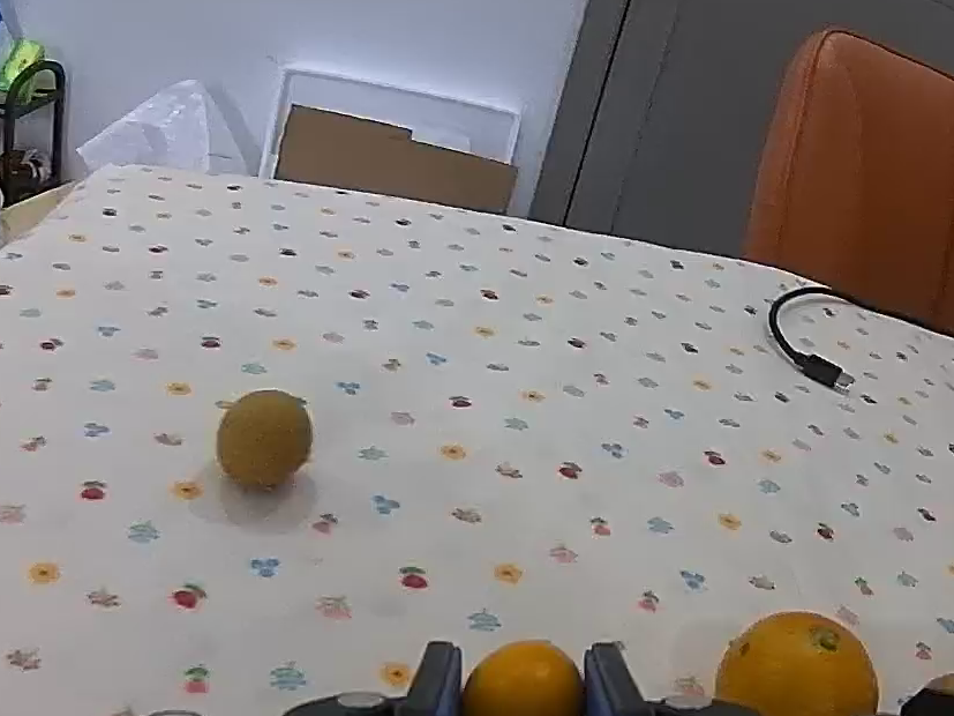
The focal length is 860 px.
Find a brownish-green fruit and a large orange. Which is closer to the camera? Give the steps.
Brownish-green fruit: at (263, 437), depth ≈ 21.8 cm
Large orange: at (802, 671), depth ≈ 17.8 cm
Depths: 17.8 < 21.8
Answer: large orange
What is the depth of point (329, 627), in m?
0.195
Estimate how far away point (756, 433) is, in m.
0.317
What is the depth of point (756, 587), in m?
0.245
